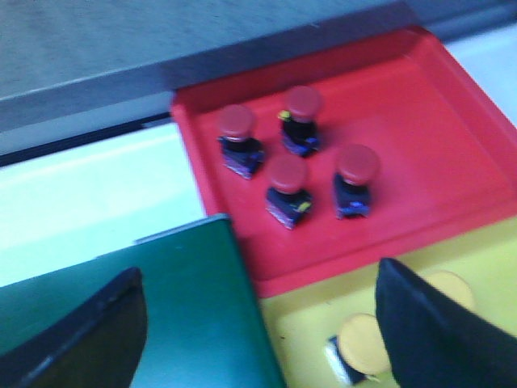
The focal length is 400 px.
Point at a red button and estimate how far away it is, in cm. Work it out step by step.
Location: (358, 161)
Edges: (338, 155), (376, 174)
Span in the image = sqrt((376 - 338)^2 + (174 - 155)^2) = 42 px
Physical span ≈ 3.5 cm
Distance = focal length * physical span / span in the image = 400 * 3.5 / 42 = 33.3 cm
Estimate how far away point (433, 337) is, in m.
0.082
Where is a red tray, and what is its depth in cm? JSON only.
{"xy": [401, 99], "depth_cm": 47.2}
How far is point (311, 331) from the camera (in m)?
0.345
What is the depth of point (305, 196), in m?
0.362
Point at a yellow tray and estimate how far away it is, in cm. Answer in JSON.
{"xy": [302, 317], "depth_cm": 35.0}
